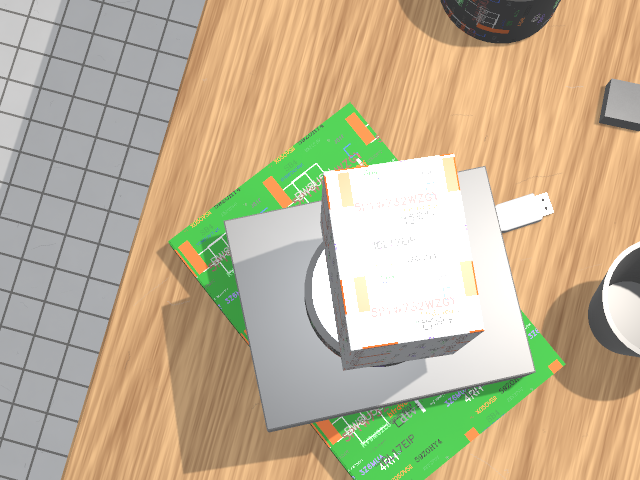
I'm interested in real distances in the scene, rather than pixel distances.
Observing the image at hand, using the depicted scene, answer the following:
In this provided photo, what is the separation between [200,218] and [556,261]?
0.232m

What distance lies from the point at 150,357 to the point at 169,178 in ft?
0.385

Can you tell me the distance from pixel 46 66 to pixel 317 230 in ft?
3.259

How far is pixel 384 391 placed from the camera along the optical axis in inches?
29.66

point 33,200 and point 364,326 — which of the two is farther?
point 33,200

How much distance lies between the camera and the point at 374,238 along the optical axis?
0.601 meters

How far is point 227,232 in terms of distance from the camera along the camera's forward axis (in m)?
0.769

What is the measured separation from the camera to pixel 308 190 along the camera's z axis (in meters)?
0.815

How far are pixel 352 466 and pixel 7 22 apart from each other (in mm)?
1079

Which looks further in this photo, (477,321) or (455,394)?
(455,394)

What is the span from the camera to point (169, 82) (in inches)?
65.72

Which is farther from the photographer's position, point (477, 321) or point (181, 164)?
point (181, 164)

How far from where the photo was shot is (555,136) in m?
0.848

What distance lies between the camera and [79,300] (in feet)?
5.311

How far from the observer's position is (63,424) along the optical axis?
1592 mm

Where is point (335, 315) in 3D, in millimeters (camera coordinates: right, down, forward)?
(9, 42, 710)

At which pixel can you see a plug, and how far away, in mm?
(523,211), 829 mm

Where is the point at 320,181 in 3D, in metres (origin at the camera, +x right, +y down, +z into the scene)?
(0.000, -0.037, 0.816)
